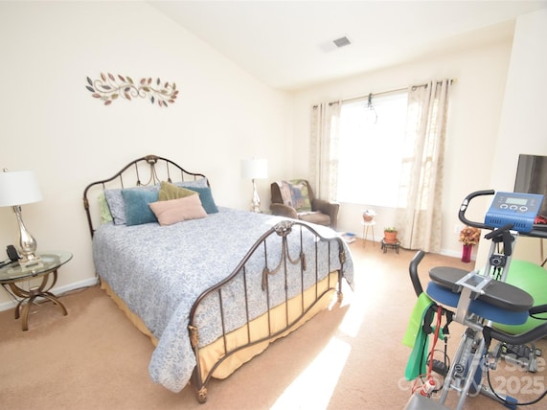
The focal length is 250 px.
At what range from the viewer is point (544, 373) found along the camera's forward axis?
5.17 feet

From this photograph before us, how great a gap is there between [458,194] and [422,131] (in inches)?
34.8

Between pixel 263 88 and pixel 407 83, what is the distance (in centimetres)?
206

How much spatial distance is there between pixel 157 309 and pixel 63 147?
2.02m

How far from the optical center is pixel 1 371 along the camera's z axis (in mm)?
1525

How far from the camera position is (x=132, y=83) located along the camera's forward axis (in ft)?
8.68

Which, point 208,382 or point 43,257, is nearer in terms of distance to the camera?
point 208,382

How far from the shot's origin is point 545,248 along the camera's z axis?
88.1 inches

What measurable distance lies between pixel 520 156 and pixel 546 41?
99 centimetres

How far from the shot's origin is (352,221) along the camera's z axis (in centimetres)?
408

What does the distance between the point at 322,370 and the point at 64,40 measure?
348 centimetres

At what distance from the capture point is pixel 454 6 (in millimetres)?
2172

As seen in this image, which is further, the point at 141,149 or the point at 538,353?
the point at 141,149

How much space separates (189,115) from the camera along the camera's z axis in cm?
314

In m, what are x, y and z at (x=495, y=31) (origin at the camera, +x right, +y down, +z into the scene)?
(2.10, -1.65, 2.47)

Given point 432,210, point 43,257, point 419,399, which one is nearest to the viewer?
point 419,399

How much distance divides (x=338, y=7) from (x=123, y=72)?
2.26 meters

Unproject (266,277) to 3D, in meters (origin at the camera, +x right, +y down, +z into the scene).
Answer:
(-0.05, 0.44, 1.52)

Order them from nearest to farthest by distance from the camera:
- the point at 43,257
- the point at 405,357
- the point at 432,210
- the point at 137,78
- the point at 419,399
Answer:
the point at 419,399 < the point at 405,357 < the point at 43,257 < the point at 137,78 < the point at 432,210

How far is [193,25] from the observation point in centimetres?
290

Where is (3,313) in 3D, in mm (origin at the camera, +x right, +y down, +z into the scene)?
(-2440, 980, 2102)

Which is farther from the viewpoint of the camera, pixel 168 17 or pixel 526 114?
pixel 168 17

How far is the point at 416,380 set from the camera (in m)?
1.42
